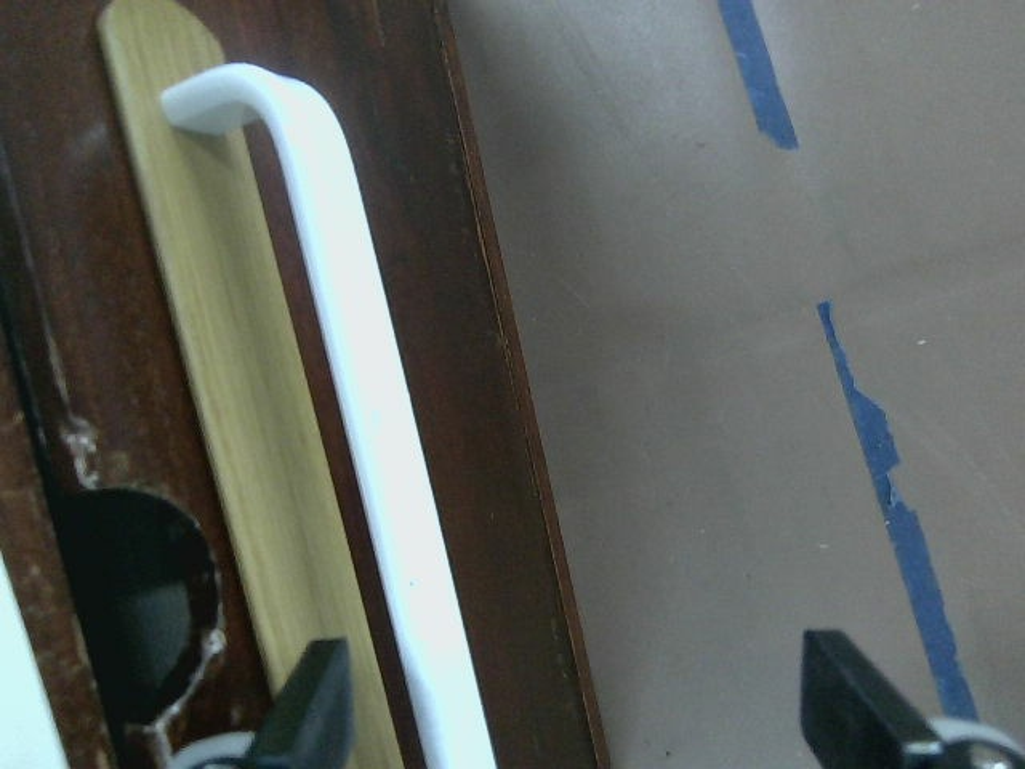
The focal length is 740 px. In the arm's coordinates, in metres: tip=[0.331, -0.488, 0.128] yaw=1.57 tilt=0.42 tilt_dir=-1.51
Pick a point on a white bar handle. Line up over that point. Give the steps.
White bar handle: at (226, 96)
Spot straight below the gripper: (690, 500)
Error right in the picture ≈ -0.053 m
Error up in the picture ≈ 0.115 m
Picture right, in the arm's axes = (cos(yaw), sin(yaw)) = (cos(1.57), sin(1.57)) = (0.001, 1.000)
Picture up, in the arm's axes = (-sin(yaw), cos(yaw)) = (-1.000, 0.001)
Move = error right × picture right + error up × picture up = -0.053 × (0.001, 1.000) + 0.115 × (-1.000, 0.001) = (-0.115, -0.053) m
Target = tip + move = (0.331, -0.488) + (-0.115, -0.053) = (0.216, -0.541) m
Length of the move = √((-0.115)² + (-0.053)²) = 0.127 m
Lined up before moving (within 0.02 m)? 0.127 ≥ 0.02, so no
